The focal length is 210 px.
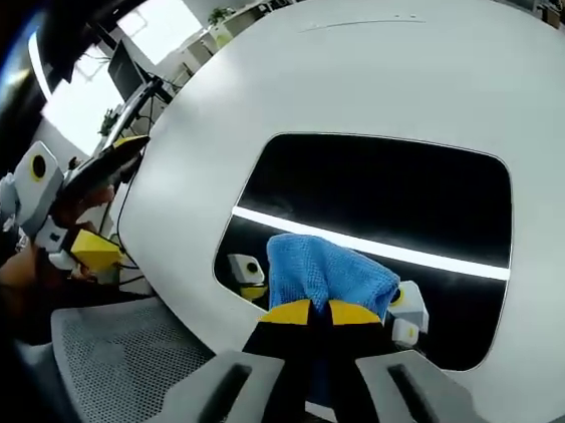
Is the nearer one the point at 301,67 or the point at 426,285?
the point at 426,285

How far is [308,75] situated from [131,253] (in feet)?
1.35

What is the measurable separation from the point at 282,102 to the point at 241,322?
0.25 meters

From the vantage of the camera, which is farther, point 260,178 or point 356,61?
point 356,61

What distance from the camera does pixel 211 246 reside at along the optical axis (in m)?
0.20

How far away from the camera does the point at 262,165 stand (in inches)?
8.15

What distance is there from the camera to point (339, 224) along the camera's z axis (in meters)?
0.14

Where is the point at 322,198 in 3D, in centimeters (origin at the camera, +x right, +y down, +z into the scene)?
(3.1, -1.0, 15.9)

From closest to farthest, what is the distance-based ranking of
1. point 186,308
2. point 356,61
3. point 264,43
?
point 186,308 < point 356,61 < point 264,43

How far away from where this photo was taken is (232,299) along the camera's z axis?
0.17 metres

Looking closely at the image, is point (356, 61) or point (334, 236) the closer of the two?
point (334, 236)

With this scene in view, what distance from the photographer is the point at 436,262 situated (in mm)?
101

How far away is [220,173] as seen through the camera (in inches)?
9.55

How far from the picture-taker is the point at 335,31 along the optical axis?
0.999 feet

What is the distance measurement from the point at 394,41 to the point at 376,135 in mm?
228

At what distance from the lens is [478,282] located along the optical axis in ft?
0.26

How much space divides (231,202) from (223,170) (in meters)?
0.05

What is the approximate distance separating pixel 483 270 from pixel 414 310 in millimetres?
52

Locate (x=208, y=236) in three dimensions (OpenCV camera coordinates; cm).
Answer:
(-7.8, 2.6, 21.1)

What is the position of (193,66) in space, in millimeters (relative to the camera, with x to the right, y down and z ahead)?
(-2075, -3130, 3535)

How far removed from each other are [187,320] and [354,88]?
31.3 cm

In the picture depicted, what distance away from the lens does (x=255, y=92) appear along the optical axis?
29.7 centimetres

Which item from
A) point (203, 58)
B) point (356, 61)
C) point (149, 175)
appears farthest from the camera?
point (203, 58)
